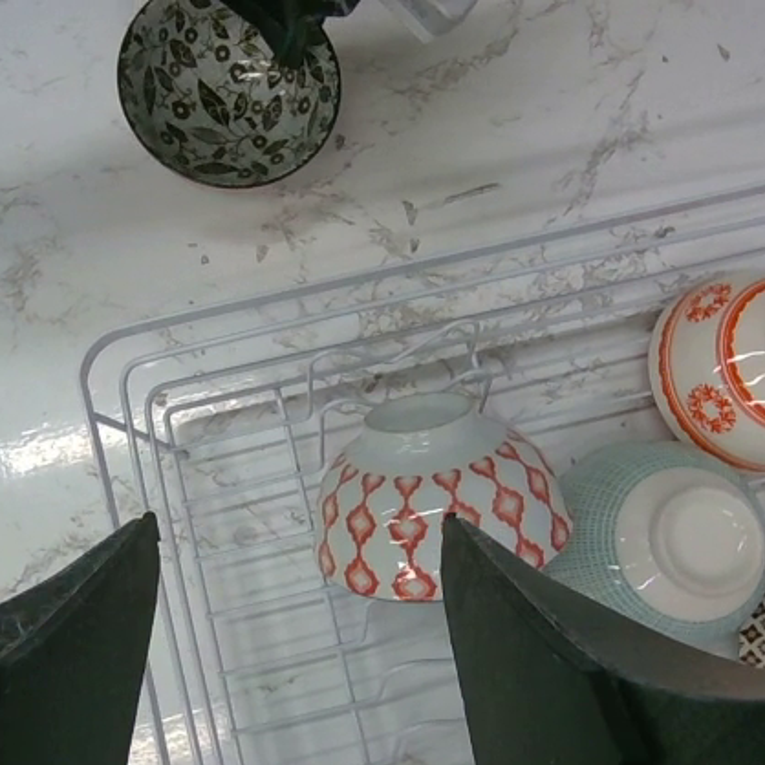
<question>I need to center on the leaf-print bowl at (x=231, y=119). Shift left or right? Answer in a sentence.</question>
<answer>In the photo, the leaf-print bowl at (x=231, y=119) is found to the left of the gripper.</answer>
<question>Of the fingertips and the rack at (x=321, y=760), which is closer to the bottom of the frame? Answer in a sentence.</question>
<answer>The rack at (x=321, y=760) is nearer the bottom of the frame than the fingertips.</answer>
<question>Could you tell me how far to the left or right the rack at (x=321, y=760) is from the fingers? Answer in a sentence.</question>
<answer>Centering the tool tip on the rack at (x=321, y=760) calls for a sideways translation of 0.9cm right.</answer>
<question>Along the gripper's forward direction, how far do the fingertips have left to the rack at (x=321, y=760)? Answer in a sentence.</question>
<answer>The approach-axis offset between the TCP and the rack at (x=321, y=760) is 3.5cm.</answer>
